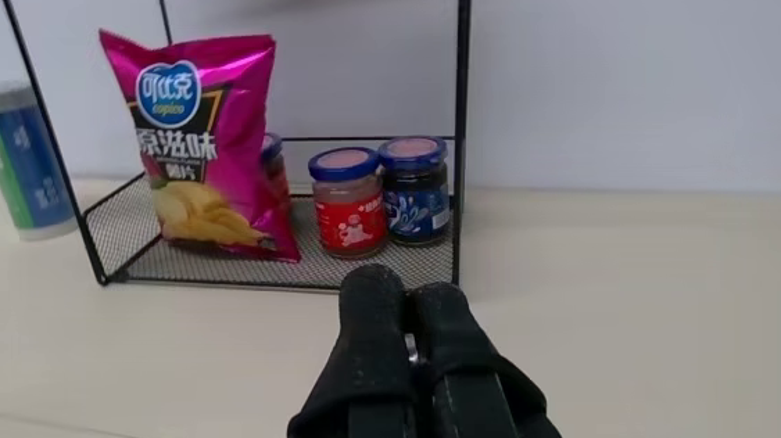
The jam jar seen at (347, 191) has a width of 5 cm.
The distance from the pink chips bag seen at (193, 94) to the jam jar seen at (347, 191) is 13 cm.
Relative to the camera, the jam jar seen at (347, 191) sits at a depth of 43 cm.
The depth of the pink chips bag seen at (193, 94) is 39 cm.
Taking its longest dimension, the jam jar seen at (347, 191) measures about 9 cm.
